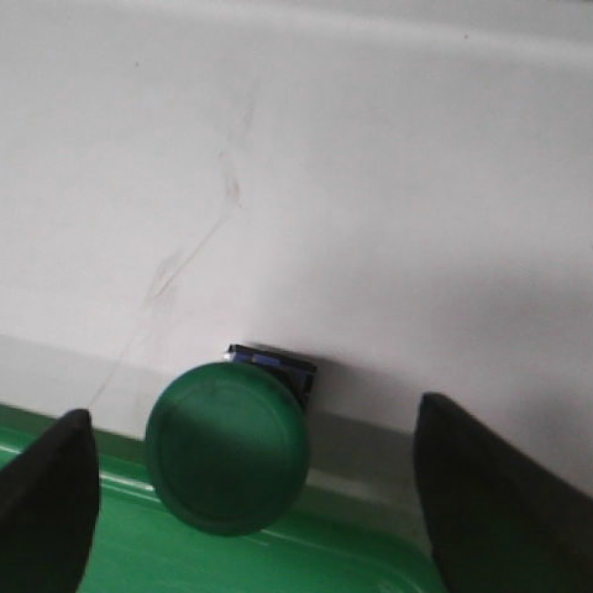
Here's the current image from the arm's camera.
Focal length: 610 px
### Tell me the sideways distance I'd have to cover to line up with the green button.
0.8 cm left

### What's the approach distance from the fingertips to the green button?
1.9 cm

